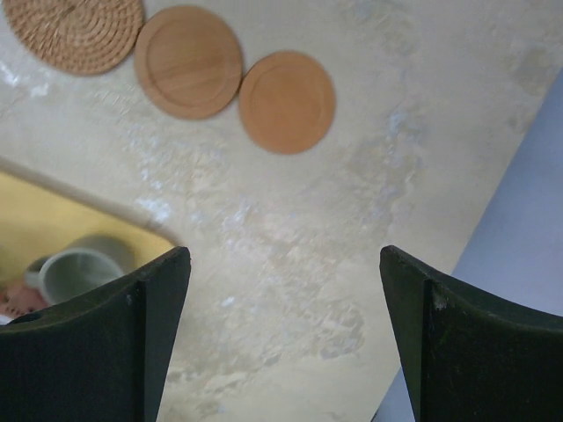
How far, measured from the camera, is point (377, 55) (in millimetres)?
327

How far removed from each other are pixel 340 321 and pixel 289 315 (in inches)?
2.52

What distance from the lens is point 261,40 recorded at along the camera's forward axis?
0.304m

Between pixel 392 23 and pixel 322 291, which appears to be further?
pixel 322 291

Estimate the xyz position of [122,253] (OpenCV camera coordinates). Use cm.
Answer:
(-15.0, 3.5, 31.2)

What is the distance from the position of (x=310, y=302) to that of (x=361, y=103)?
0.730 ft

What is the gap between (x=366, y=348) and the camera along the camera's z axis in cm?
43.1

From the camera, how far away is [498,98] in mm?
362

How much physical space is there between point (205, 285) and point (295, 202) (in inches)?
5.08

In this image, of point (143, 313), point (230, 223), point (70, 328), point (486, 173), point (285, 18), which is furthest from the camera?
point (486, 173)

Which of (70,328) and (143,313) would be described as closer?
(70,328)

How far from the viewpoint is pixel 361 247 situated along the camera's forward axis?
0.386 metres

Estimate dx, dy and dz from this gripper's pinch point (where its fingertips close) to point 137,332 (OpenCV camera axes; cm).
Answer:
(-4.1, 1.7, -5.2)

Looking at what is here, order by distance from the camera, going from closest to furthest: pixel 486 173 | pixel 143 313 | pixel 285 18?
pixel 143 313
pixel 285 18
pixel 486 173

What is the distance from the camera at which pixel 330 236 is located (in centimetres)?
37.5

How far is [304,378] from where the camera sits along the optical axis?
1.404ft

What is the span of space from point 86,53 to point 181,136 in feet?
0.320

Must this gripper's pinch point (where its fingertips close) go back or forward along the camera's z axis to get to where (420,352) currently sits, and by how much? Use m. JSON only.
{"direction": "back", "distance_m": 0.044}

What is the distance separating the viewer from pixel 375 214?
0.376 m

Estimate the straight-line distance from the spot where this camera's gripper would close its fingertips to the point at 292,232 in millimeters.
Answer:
216

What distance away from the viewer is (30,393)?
0.060 m

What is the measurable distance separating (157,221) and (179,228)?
0.071 ft

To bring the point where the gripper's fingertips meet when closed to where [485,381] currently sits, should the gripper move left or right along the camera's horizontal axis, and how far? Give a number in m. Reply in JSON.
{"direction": "right", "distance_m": 0.042}

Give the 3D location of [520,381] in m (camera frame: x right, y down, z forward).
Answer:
(0.042, 0.030, 0.062)

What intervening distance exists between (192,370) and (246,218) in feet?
0.634

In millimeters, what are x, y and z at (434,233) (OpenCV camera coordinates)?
(170, 21, 398)

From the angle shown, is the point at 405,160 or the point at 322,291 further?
the point at 322,291
